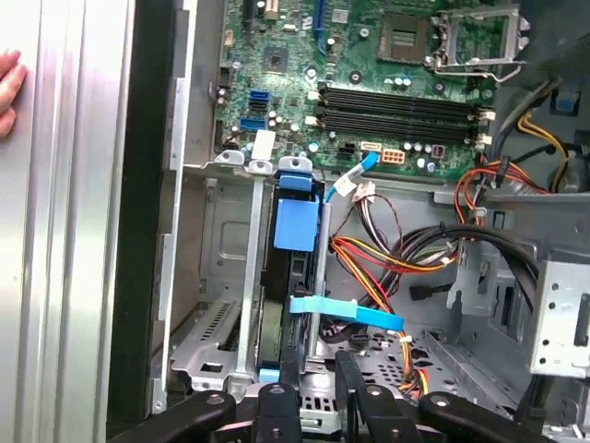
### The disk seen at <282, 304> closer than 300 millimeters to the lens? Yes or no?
yes

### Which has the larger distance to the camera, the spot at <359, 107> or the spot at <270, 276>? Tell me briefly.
Probably the spot at <359, 107>.

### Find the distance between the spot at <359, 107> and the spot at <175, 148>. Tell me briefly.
Around 193 millimeters.

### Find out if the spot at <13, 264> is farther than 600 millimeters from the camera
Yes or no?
no

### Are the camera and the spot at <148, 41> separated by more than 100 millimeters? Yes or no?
yes

